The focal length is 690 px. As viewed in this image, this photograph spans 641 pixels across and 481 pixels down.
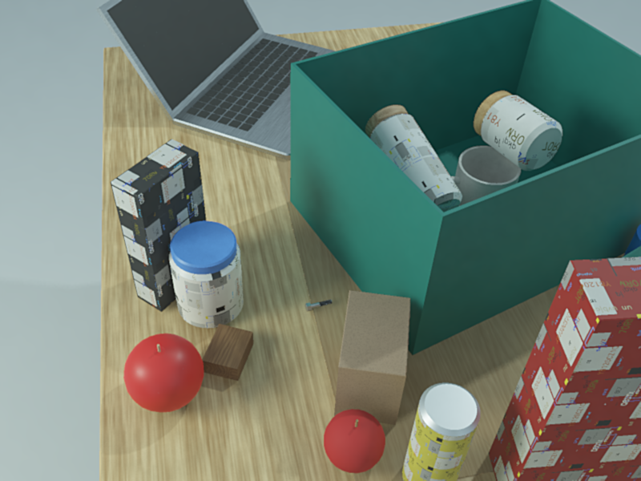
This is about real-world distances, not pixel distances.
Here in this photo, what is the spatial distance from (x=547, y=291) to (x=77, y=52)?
208.0 cm

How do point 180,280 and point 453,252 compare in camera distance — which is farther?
point 180,280

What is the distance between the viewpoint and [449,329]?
803 millimetres

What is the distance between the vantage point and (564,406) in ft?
1.79

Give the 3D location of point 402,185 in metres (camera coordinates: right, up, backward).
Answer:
(0.082, 0.055, -0.687)

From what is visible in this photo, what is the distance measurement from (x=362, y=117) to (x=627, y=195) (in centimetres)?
34.8

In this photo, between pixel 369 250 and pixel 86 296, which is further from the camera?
pixel 86 296

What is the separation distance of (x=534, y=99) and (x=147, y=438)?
28.85 inches

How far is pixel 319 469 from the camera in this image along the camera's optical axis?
0.70 metres

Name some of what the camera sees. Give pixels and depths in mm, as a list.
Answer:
- jar (207, 273): 748 mm
- can (441, 434): 583 mm
- block (227, 352): 765 mm

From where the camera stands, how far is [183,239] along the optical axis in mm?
766

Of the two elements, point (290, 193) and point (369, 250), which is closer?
point (369, 250)

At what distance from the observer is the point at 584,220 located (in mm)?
798

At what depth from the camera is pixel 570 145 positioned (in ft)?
3.32

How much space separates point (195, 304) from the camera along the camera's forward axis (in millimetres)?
780

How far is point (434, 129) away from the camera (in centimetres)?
103.1

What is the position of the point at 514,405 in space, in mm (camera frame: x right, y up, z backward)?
(178, -151, -631)

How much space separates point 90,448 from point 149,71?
0.78 meters
